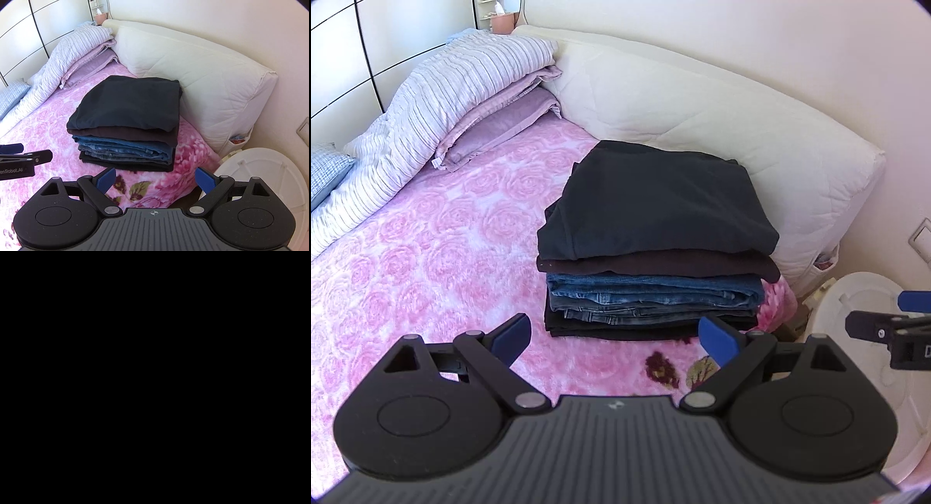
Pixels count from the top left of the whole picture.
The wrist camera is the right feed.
depth reading for the cream quilted bolster at pixel (698, 112): 54.5 cm
real distance the surface at (476, 235) to the cream quilted bolster at pixel (698, 112): 56.3 cm
distance from camera to the surface at (533, 494): 3.5 cm
